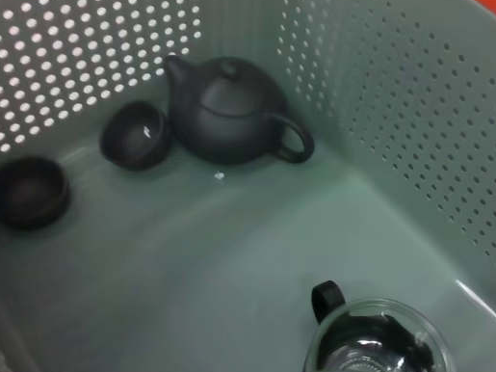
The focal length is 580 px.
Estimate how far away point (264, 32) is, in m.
0.418
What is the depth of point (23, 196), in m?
0.382
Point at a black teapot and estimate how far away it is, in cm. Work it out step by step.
Position in the image: (229, 118)
Endpoints: (238, 59), (238, 164)
Size in the image = 164 - 59 = 105 px
Physical size: about 7.5 cm
Depth = focal length * physical size / size in the image = 580 * 7.5 / 105 = 41.4 cm
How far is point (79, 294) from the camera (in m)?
0.358
